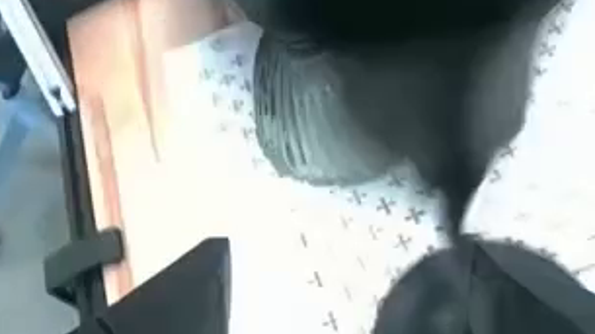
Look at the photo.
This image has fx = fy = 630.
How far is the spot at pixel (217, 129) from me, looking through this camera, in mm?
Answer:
271 mm
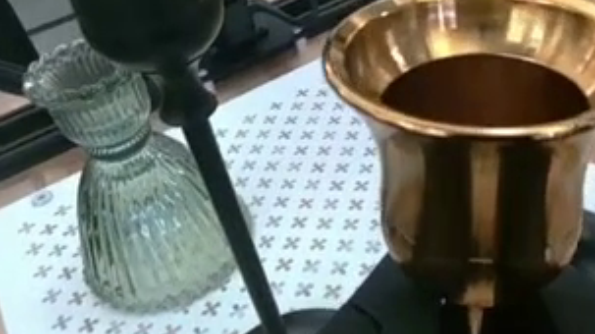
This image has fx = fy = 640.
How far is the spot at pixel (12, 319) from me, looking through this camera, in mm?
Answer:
275 mm
